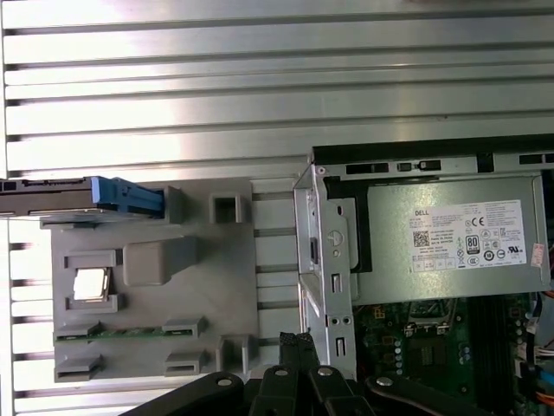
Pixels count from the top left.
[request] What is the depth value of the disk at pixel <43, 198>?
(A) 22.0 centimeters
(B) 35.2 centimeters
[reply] A
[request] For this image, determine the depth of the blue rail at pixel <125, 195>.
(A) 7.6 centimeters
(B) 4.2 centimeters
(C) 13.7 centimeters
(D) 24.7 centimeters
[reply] D
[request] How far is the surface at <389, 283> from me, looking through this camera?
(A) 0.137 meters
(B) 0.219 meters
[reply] B
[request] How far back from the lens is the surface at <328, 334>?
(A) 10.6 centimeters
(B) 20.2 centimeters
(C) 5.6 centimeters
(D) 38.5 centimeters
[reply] B
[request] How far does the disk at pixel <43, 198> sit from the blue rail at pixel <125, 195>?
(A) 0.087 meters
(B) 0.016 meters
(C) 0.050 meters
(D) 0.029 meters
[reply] C
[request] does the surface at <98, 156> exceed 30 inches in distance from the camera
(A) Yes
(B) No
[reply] B
